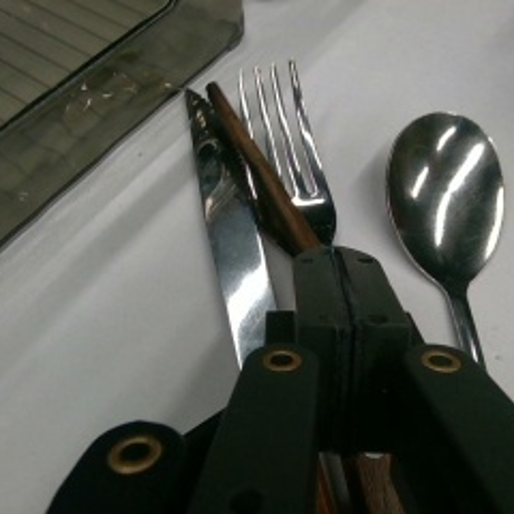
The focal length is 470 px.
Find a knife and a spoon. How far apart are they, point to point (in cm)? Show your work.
Knife: at (236, 243), depth ≈ 13.4 cm
Spoon: at (444, 176), depth ≈ 13.0 cm
Difference in the image plane ≈ 6.2 cm
Depth difference = 13.4 − 13.0 = 0.4 cm
Distance = √(difference in the image plane² + depth difference²) = √(6.2² + 0.4²) = 6.2 cm
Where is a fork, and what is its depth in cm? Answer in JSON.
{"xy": [298, 170], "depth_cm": 14.9}
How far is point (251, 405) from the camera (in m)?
0.059
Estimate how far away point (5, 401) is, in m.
0.115
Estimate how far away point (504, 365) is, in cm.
12.0
